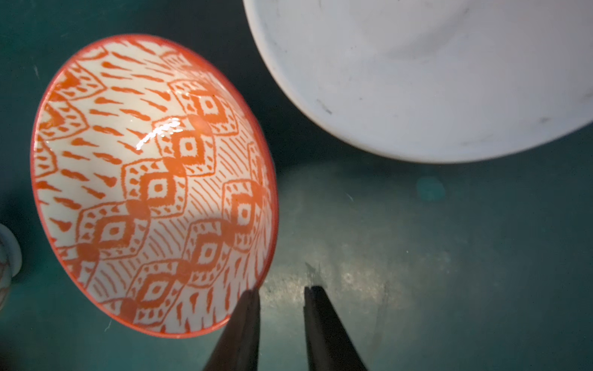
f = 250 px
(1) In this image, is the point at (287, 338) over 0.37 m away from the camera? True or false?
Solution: false
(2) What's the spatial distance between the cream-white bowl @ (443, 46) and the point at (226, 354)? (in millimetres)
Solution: about 131 mm
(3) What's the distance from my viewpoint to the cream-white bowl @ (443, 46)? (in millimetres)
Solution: about 108 mm
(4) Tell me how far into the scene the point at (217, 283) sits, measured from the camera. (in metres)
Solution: about 0.116 m
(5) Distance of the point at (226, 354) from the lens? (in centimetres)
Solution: about 6.9 cm
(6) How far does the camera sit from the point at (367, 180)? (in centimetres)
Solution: about 14.1 cm
